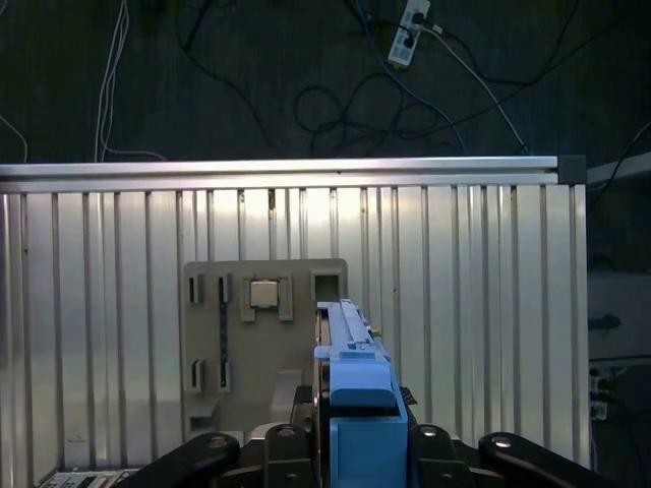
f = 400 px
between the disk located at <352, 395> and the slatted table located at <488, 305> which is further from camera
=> The slatted table
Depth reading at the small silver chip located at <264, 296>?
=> 50.2 cm
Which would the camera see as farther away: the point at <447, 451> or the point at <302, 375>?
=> The point at <302, 375>
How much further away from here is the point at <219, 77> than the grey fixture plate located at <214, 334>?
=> 84.7 cm
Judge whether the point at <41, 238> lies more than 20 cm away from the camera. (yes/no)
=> Yes
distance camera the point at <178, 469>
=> 9.5 cm
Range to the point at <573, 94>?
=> 139.9 cm
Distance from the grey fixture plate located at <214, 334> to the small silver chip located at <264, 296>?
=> 8.4 cm
